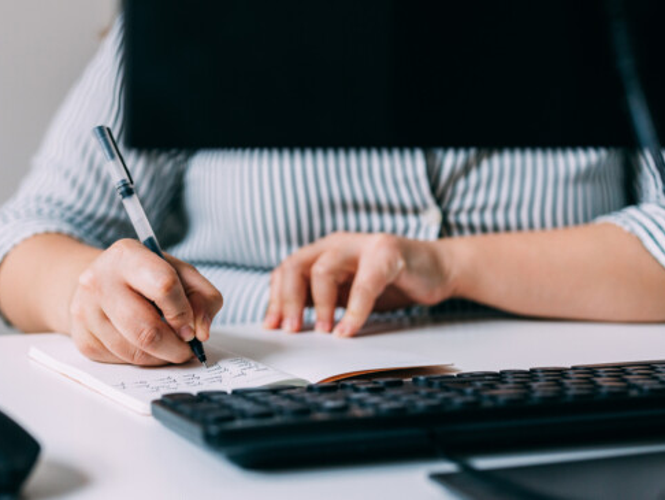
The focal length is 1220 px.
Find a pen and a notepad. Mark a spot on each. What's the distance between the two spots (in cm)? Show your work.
Pen: pixel (134, 204), depth: about 64.2 cm
Notepad: pixel (230, 363), depth: about 62.0 cm
Gap in the image plane: about 9.6 cm
Depth gap = 64.2 - 62.0 = 2.2 cm
Total distance = sqrt(gap in the image plane^2 + depth gap^2) = sqrt(9.6^2 + 2.2^2) = 9.8 cm
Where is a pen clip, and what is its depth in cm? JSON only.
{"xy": [111, 148], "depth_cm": 63.3}
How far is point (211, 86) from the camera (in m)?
0.499
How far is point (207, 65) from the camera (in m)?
0.497
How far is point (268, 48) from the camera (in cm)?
50.3
